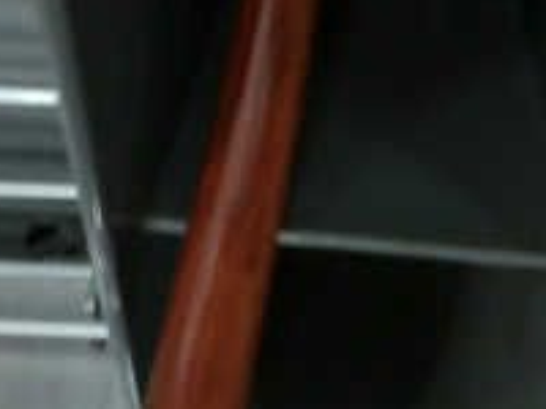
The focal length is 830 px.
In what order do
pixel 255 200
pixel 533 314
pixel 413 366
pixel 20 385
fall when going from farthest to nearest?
1. pixel 20 385
2. pixel 413 366
3. pixel 533 314
4. pixel 255 200

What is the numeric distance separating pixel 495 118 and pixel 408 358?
86mm

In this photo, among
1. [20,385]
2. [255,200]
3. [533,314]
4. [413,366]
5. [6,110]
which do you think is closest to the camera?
[255,200]

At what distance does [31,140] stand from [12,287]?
0.133ft

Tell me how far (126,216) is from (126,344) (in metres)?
0.015

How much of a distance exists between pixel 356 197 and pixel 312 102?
0.017 meters

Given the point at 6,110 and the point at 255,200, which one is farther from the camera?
the point at 6,110

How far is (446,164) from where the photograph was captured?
9.6 centimetres

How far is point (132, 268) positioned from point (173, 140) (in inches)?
0.70

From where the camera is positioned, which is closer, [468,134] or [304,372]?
[468,134]

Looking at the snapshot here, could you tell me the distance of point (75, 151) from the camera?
0.071 m

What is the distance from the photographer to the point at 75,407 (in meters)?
0.194

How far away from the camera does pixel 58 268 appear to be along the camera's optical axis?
222 millimetres

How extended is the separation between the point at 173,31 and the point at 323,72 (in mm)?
22

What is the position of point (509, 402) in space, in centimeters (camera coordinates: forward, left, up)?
(12.3, -3.4, -2.9)

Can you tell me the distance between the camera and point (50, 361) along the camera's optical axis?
0.668ft

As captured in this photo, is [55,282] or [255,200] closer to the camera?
[255,200]

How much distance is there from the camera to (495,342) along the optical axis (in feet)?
0.432

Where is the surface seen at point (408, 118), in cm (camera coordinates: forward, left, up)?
(10.2, -1.6, 1.0)

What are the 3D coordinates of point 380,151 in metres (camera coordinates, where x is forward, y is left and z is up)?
(0.098, -0.012, 0.006)

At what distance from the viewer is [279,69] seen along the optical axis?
8.5 cm

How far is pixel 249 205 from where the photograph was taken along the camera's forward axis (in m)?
0.082

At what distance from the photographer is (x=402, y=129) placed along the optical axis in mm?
100
